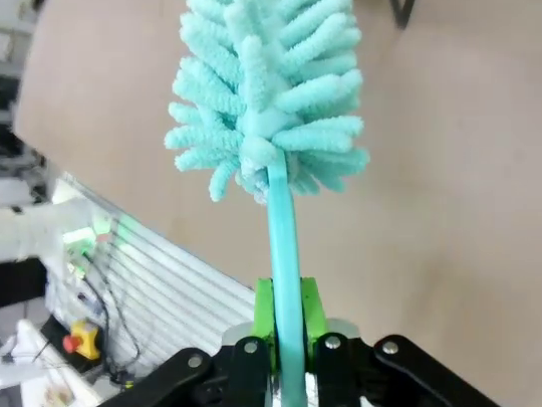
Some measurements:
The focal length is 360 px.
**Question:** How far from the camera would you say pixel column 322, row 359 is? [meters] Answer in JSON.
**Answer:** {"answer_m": 0.109}

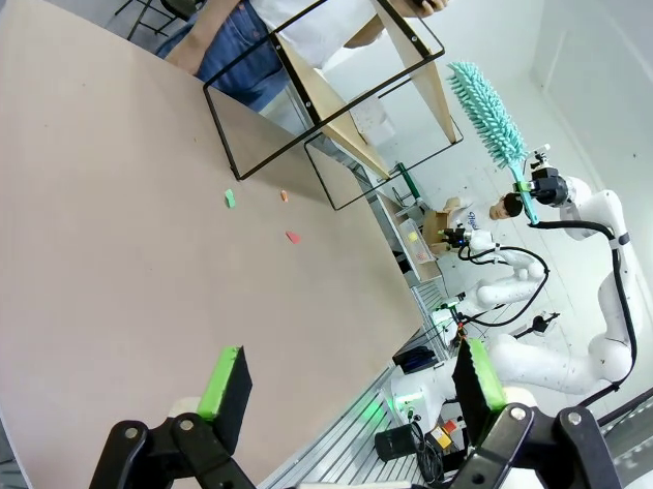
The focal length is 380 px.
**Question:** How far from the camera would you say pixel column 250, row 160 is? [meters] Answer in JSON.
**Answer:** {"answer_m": 0.640}

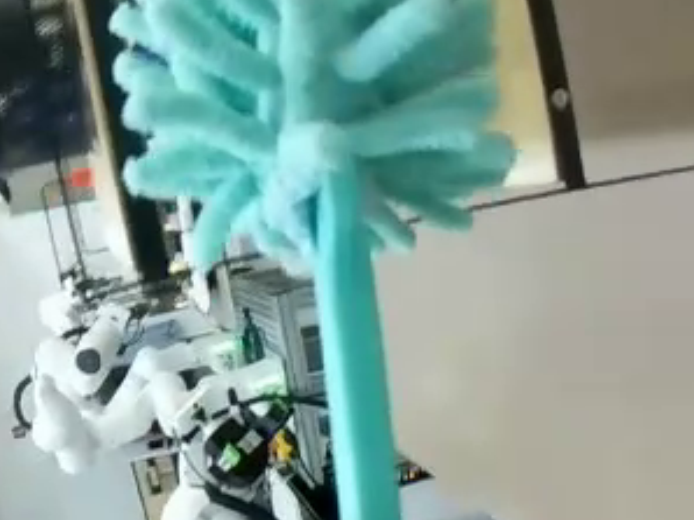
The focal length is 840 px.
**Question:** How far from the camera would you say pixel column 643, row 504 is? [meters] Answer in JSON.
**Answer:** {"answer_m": 0.601}

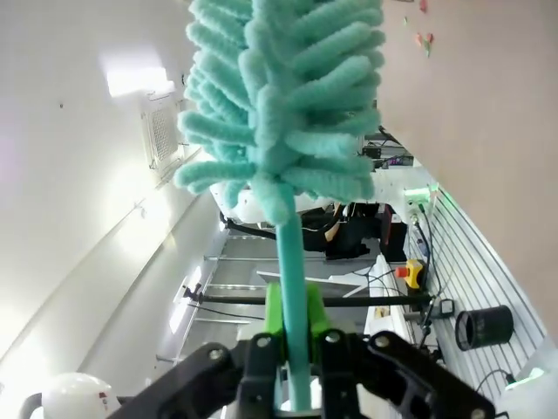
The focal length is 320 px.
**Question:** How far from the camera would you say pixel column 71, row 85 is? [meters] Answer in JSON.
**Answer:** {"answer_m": 1.698}

